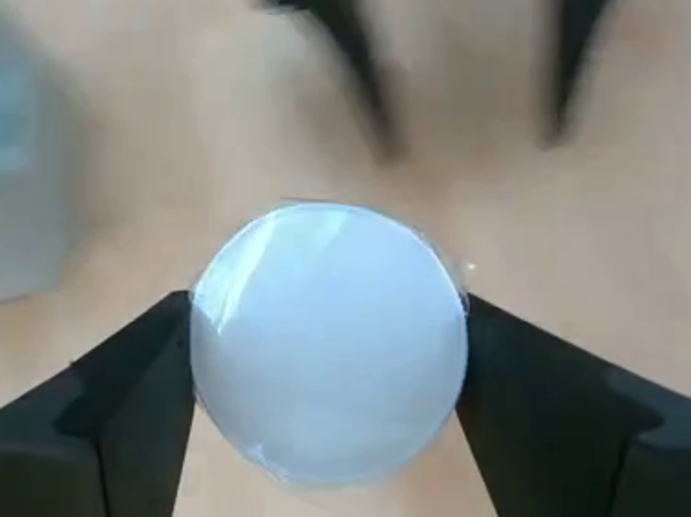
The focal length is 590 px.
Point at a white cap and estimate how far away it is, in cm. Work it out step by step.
Pixel: (328, 304)
Endpoints: (329, 203), (329, 483)
Span in pixels = 483 - 203 = 280 px
Physical span: about 4.4 cm
Depth = focal length * physical span / span in pixels = 590 * 4.4 / 280 = 9.3 cm
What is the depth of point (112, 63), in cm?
29.8
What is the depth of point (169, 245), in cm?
25.9
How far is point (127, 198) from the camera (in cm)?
27.2
